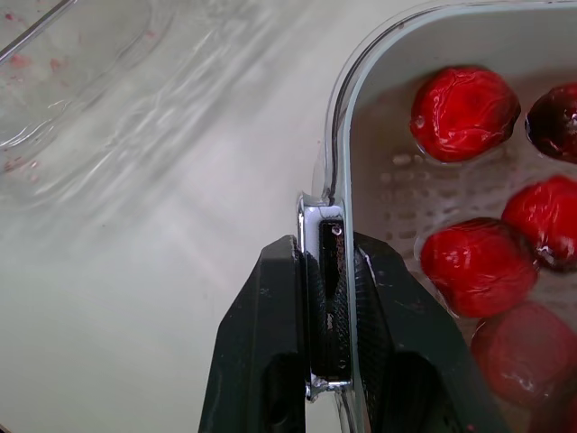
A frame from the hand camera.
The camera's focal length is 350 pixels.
Looking through the camera, the colander near (398, 171) is about five inches away.
From the colander near (398, 171) to the small metal handle near (321, 217) it is three inches.
The z-distance from the camera to the small metal handle near (321, 217) is three inches.
The point at (342, 252) lies at roughly three inches from the camera.
